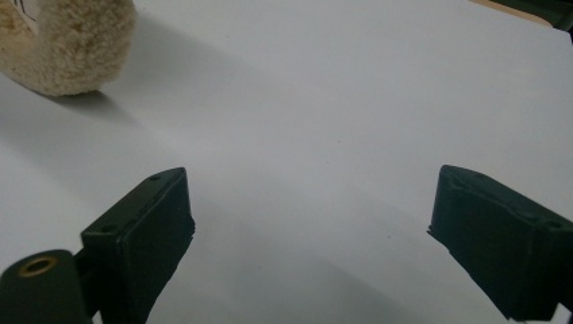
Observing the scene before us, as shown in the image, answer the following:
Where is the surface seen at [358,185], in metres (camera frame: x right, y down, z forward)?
(0.038, 0.012, 0.153)

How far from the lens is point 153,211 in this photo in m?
0.070

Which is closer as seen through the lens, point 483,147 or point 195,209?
point 195,209

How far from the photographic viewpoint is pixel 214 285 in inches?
4.46

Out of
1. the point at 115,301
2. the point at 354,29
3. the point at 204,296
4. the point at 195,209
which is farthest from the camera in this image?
the point at 354,29

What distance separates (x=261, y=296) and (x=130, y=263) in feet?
0.213

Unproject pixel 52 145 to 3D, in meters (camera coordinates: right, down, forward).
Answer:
(-0.114, -0.008, 0.142)

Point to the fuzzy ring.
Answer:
(66, 46)

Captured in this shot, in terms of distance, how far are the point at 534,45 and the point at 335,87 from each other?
0.243m

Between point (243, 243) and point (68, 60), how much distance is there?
0.113m

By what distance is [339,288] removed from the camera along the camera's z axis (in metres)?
0.119

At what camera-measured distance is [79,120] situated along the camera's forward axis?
0.504ft

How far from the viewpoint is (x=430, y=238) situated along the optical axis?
0.139 m

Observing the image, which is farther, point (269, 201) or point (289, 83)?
point (289, 83)

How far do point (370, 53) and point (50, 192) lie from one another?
0.747ft

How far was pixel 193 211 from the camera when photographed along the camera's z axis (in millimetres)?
131

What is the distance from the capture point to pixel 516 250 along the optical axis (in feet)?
0.214

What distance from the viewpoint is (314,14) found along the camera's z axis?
26.6 cm
